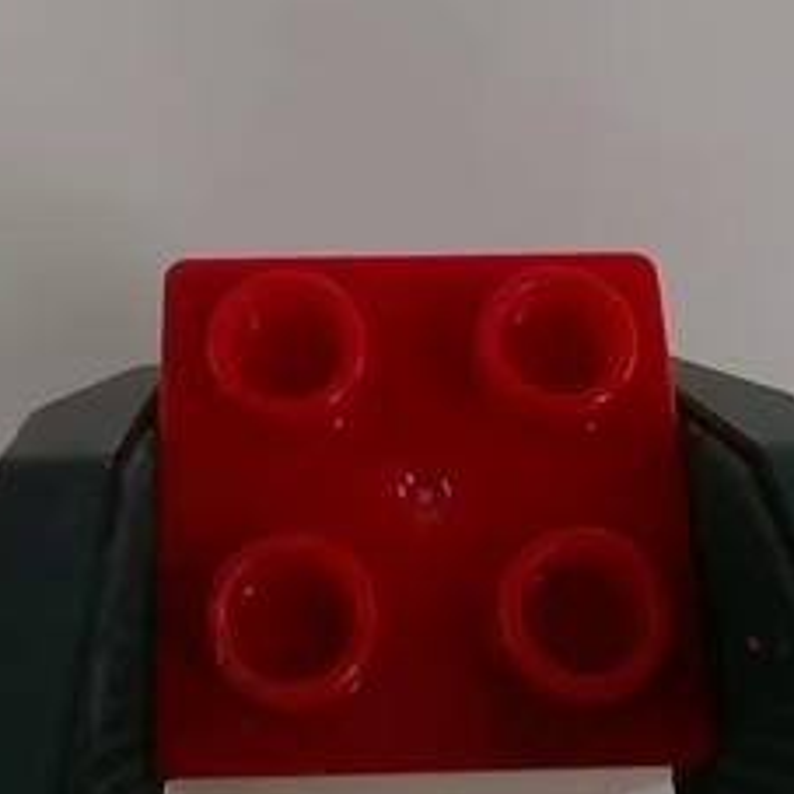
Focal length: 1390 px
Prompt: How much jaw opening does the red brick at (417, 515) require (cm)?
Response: 3.1

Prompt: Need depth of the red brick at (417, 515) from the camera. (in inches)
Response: 3.2

